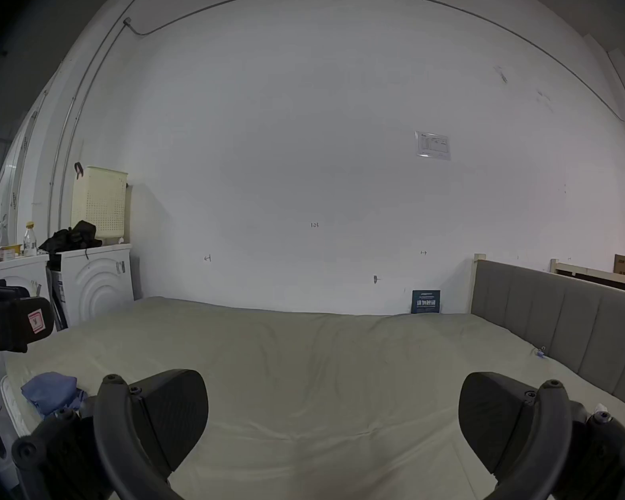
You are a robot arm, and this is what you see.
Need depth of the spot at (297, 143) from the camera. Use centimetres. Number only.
119.1
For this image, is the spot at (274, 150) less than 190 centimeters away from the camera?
yes
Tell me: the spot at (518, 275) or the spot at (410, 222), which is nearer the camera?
spot at (518, 275)
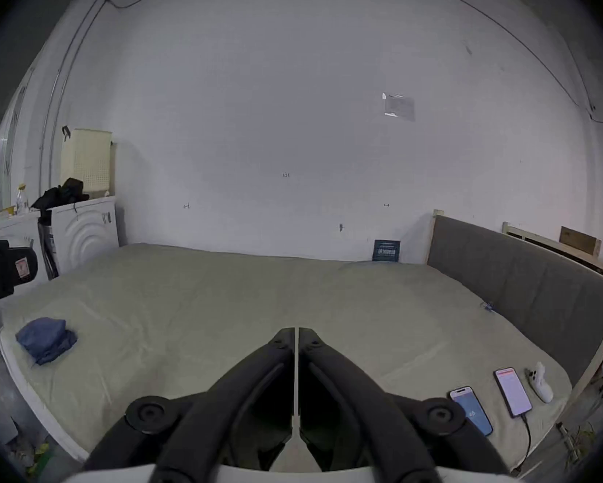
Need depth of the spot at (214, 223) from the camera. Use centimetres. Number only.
120.8
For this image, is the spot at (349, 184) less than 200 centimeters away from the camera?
yes
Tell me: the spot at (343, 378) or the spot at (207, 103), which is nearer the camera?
spot at (343, 378)
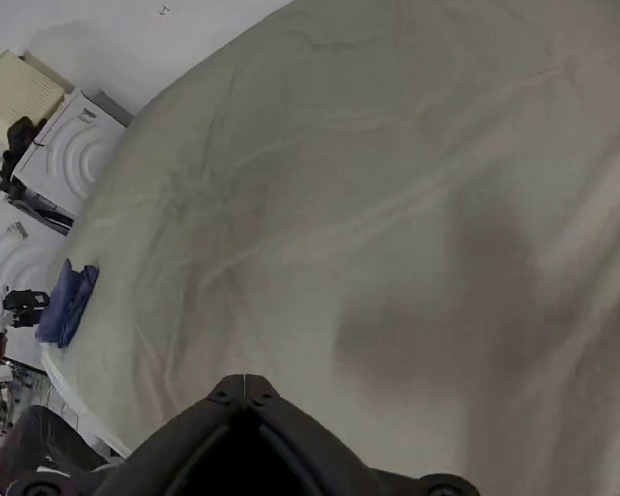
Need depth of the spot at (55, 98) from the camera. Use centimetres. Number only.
92.9
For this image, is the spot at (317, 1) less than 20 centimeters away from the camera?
no
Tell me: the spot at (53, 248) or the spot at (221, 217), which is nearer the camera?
spot at (221, 217)
